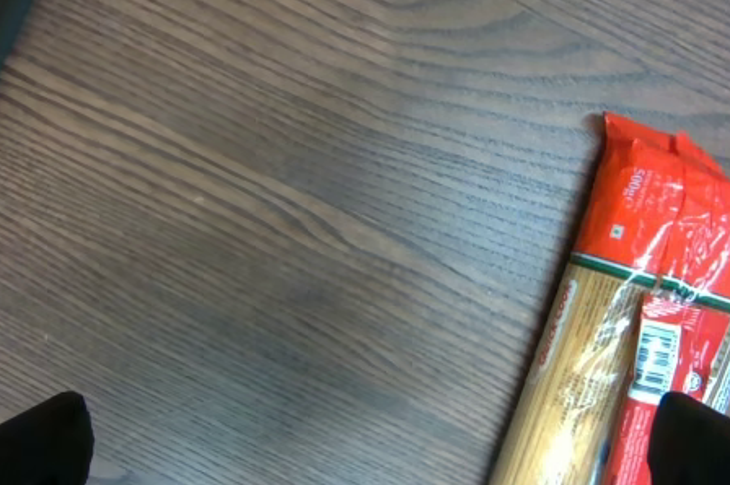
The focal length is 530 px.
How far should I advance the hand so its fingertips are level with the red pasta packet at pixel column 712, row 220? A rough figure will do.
Approximately 0.13 m
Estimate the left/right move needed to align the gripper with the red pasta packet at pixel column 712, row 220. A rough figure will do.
0.14 m to the right
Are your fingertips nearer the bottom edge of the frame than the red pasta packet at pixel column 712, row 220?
Yes
